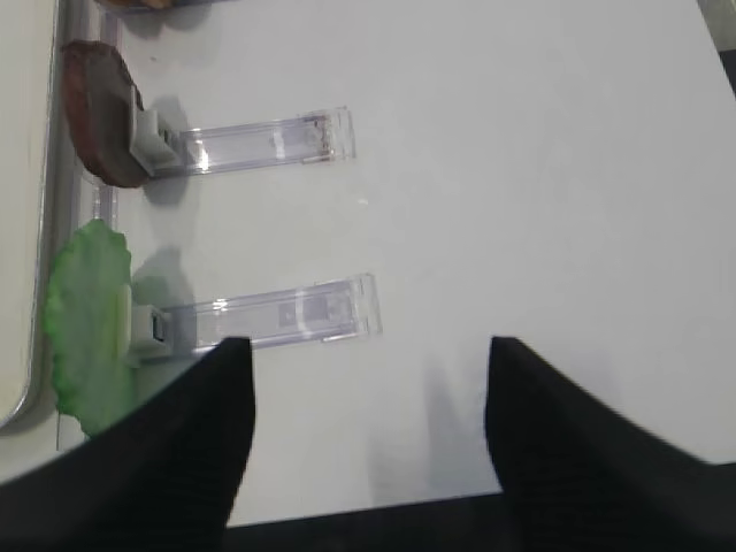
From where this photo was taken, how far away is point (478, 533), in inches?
About 12in.
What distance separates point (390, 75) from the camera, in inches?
16in or so.
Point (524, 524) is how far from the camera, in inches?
4in or so.
